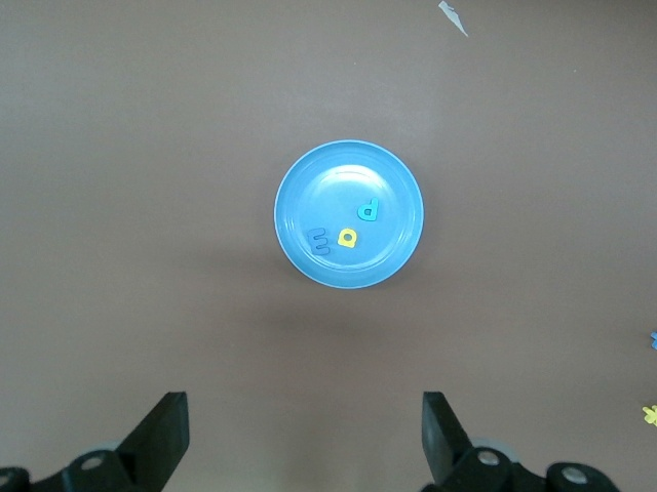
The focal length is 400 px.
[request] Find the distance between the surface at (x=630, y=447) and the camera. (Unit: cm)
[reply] 60.2
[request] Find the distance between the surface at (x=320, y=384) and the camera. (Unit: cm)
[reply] 59.2
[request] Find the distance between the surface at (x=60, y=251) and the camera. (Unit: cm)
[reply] 56.4
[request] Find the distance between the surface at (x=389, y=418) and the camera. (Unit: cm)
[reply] 60.0
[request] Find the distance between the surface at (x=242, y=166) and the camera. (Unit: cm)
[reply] 54.0
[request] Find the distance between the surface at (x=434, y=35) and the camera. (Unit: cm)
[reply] 50.7
